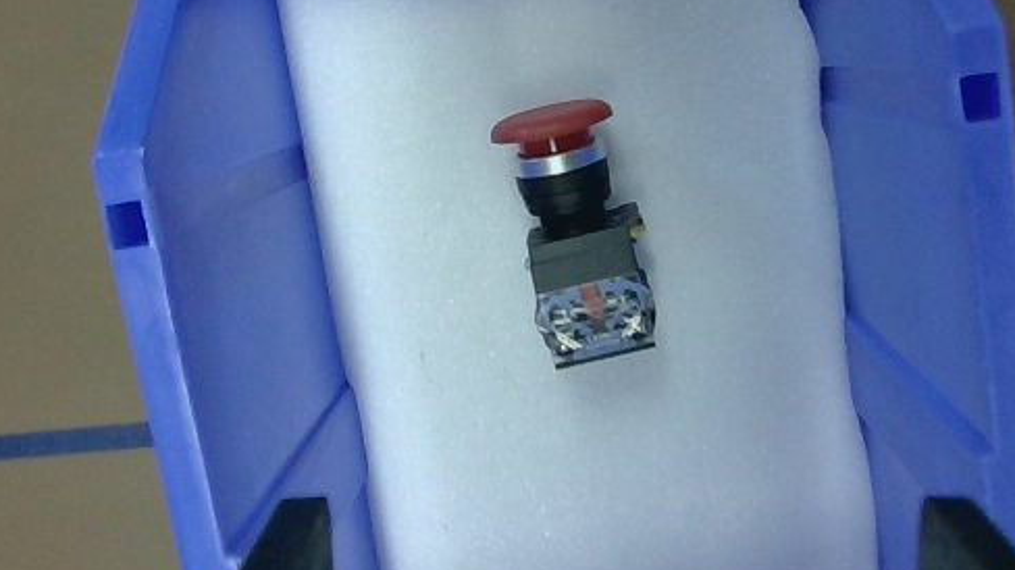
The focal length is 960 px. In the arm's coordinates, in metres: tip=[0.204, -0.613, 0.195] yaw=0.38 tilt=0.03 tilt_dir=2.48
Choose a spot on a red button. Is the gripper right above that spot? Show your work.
Red button: at (550, 130)
Where the gripper would land: (610, 320)
Error right in the picture ≈ -0.017 m
Error up in the picture ≈ 0.060 m
Picture right, in the arm's axes = (cos(yaw), sin(yaw)) = (cos(0.38), sin(0.38)) = (0.929, 0.371)
Picture up, in the arm's axes = (-sin(yaw), cos(yaw)) = (-0.371, 0.929)
Move = error right × picture right + error up × picture up = -0.017 × (0.929, 0.371) + 0.060 × (-0.371, 0.929) = (-0.038, 0.049) m
Goal = tip + move = (0.204, -0.613) + (-0.038, 0.049) = (0.166, -0.564) m
Length of the move = √((-0.038)² + 0.049²) = 0.062 m
Lined up (within 0.02 m)? 0.062 ≥ 0.02, so no
